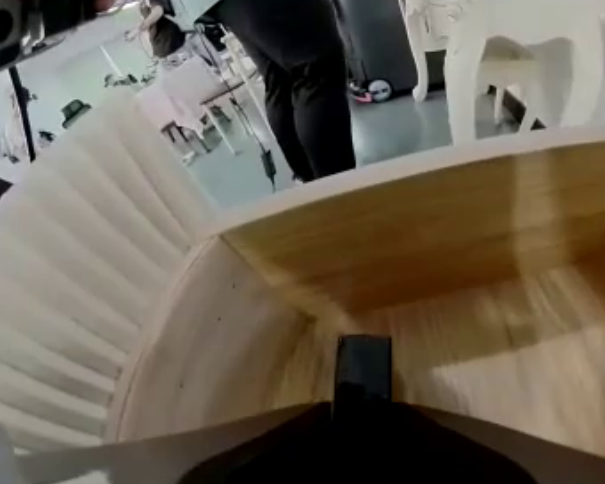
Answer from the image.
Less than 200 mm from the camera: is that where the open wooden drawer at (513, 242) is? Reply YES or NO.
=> YES
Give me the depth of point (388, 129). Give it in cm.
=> 143.0 cm
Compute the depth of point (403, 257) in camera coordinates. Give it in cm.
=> 13.1 cm
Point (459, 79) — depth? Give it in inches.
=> 20.8 in
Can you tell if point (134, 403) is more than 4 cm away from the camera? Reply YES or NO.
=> YES
